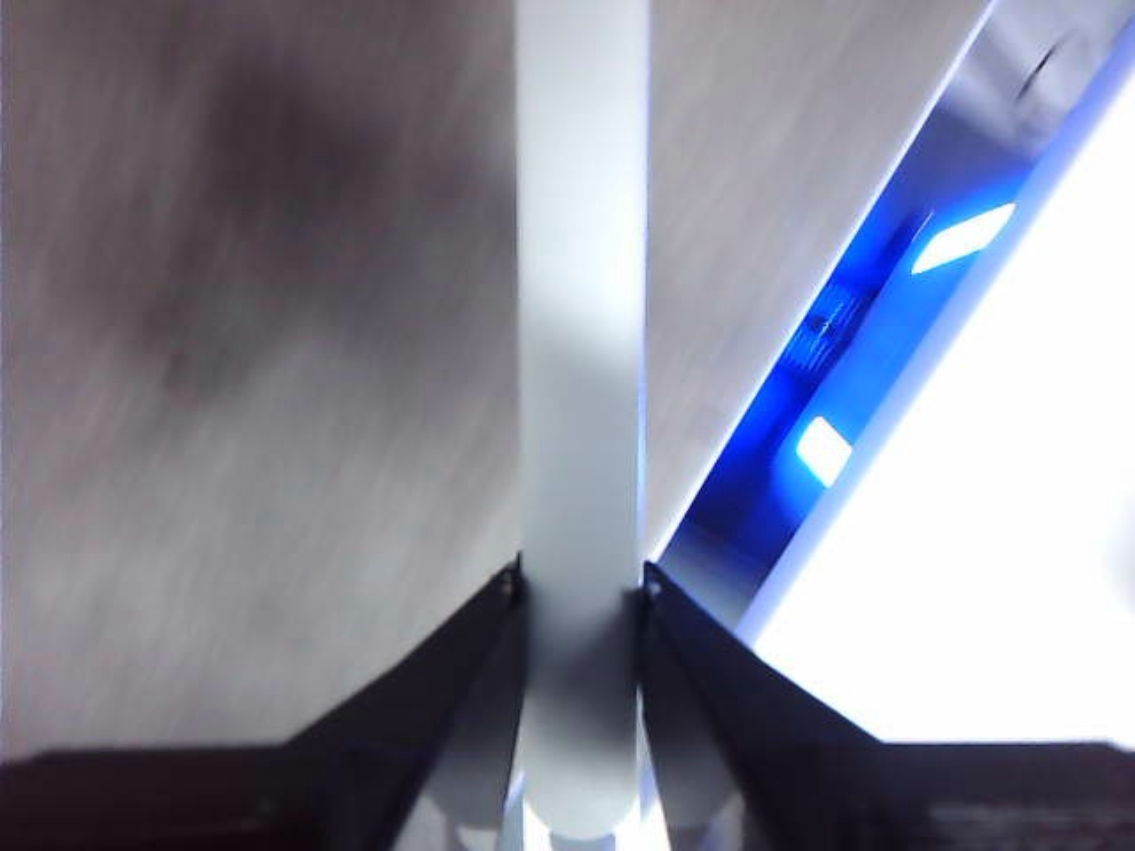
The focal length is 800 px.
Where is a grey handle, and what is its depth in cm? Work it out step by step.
Location: (580, 355)
Endpoints: (523, 425), (645, 425)
Span in the image = 645 − 523 = 122 px
True span ≈ 1.7 cm
Distance from the camera = focal length × true span ÷ span in the image = 800 × 1.7 ÷ 122 = 11.1 cm
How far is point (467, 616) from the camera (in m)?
0.109
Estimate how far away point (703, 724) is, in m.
0.088
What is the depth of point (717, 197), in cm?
22.5
